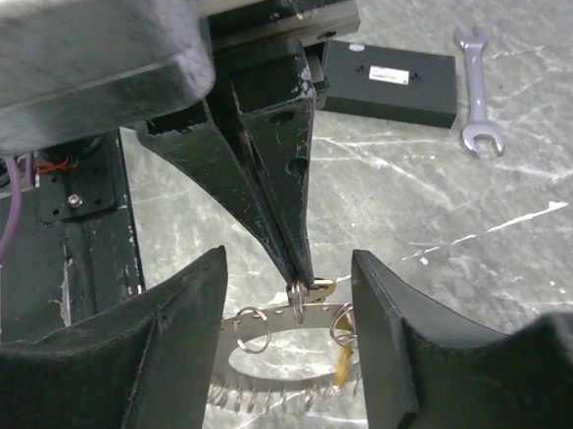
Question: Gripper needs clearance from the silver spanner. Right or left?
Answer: left

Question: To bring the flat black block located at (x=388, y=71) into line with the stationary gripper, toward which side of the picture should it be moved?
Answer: left

